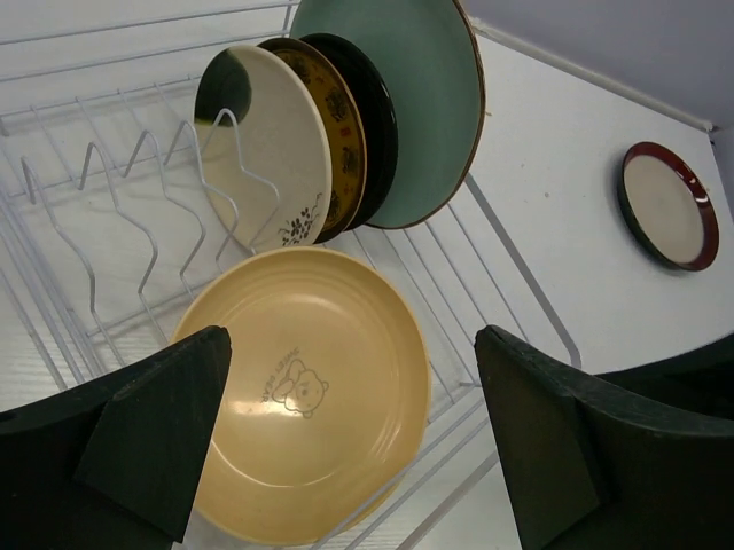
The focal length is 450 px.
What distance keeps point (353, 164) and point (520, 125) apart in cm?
37.0

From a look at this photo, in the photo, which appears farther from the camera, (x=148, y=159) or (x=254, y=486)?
(x=148, y=159)

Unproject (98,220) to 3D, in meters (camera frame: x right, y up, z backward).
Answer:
(-0.208, 0.047, -0.339)

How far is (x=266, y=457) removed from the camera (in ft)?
0.976

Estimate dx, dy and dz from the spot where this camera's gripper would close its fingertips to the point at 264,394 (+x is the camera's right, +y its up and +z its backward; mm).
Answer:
(-67, -61, -158)

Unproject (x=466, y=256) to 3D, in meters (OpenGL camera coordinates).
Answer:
(0.102, 0.027, -0.480)

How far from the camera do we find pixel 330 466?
12.46 inches

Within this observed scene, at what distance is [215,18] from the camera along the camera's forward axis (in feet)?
1.434

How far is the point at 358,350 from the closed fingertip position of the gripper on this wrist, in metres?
0.199

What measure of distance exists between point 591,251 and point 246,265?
456 millimetres

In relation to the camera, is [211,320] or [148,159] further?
[148,159]

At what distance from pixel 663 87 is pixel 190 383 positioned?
0.893 m

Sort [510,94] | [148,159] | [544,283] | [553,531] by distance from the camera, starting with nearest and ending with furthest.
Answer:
[553,531]
[148,159]
[544,283]
[510,94]

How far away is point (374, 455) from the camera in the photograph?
33.1 centimetres

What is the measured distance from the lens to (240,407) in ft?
0.971

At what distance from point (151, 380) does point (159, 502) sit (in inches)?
1.09

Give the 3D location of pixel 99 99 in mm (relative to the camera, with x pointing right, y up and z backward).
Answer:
(-224, 151, -367)

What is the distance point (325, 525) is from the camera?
0.964ft

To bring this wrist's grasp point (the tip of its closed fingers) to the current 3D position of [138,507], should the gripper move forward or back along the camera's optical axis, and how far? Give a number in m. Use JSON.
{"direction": "back", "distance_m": 0.060}

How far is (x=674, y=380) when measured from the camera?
8.47 inches

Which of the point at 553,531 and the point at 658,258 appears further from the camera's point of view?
the point at 658,258

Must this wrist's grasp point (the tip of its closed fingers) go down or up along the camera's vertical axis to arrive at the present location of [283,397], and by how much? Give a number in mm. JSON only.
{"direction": "down", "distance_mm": 65}

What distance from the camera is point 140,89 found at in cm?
38.3

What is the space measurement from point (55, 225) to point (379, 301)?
0.244 metres

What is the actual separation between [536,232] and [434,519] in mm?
339

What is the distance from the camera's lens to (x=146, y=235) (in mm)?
351

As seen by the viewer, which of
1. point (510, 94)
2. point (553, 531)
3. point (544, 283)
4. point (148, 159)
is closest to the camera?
point (553, 531)
